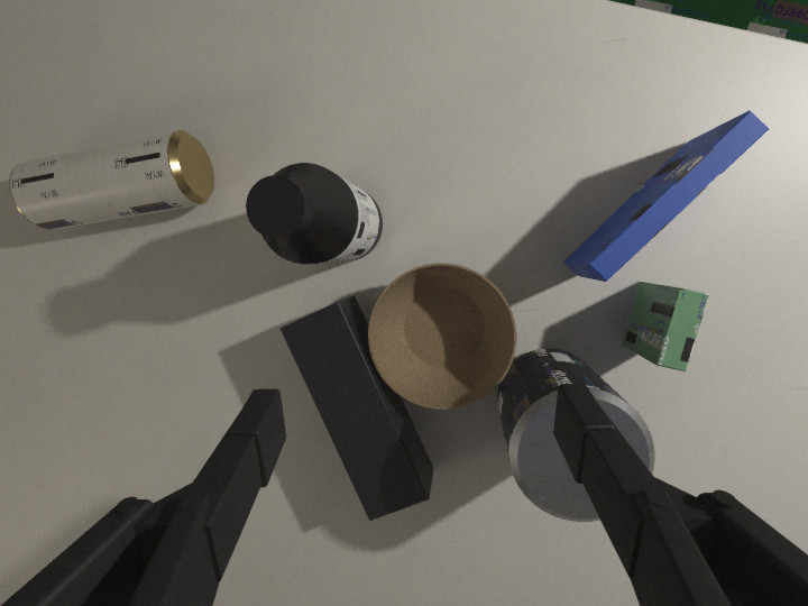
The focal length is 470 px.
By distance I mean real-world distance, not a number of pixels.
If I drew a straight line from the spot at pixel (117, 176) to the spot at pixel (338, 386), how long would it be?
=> 210 millimeters
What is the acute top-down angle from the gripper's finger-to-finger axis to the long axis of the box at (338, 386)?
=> 67°
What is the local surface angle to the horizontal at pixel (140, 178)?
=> 17°
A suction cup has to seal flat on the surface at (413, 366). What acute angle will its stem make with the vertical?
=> 57°
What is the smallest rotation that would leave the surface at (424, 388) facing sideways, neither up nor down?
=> 24°
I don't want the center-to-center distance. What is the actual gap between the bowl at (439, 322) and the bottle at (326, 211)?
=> 31 millimeters
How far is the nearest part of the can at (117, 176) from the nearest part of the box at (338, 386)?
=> 111 millimeters
